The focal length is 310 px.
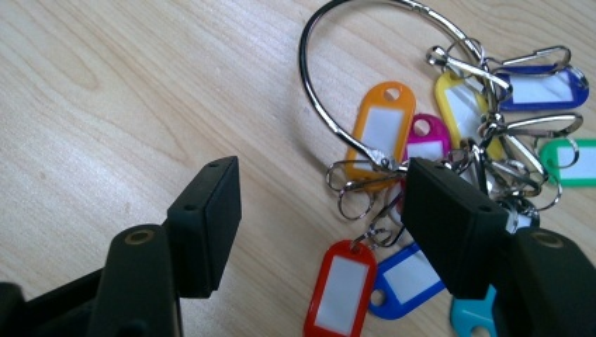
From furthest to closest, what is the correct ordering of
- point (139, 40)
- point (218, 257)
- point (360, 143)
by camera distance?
point (139, 40) → point (360, 143) → point (218, 257)

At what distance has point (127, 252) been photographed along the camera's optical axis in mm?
61

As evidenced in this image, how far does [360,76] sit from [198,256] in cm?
10.4

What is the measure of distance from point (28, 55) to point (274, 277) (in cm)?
13.6

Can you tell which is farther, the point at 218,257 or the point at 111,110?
the point at 111,110

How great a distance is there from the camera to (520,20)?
0.485ft

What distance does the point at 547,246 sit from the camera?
0.06 meters

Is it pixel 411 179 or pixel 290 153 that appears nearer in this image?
pixel 411 179

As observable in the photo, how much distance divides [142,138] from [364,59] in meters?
0.10

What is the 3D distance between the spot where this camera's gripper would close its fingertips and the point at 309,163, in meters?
0.02

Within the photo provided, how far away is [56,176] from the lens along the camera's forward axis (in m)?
0.12

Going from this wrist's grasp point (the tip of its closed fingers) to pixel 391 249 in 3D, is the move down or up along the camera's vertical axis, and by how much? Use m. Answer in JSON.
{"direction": "down", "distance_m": 0.027}

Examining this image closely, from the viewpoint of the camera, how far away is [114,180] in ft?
0.40

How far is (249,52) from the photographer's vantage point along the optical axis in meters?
0.13

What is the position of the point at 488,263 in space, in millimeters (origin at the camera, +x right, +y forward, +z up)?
(44, 70, -22)

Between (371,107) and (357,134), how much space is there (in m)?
0.01

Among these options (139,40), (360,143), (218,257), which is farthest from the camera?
(139,40)

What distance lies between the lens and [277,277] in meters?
0.12

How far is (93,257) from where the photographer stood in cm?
11.8

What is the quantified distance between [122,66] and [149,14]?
26mm

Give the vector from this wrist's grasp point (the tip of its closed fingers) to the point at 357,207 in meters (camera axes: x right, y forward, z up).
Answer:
(0.017, 0.016, -0.010)

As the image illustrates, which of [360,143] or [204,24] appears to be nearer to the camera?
[360,143]

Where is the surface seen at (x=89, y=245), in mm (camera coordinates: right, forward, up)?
(-81, 118, -30)

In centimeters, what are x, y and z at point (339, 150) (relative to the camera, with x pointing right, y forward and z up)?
(1.8, 13.2, 0.7)

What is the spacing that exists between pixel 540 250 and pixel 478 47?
0.12 metres

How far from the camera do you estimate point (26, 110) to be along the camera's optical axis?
12.2 cm

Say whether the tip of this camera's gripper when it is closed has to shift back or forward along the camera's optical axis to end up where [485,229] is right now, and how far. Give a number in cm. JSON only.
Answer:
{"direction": "back", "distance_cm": 4.5}
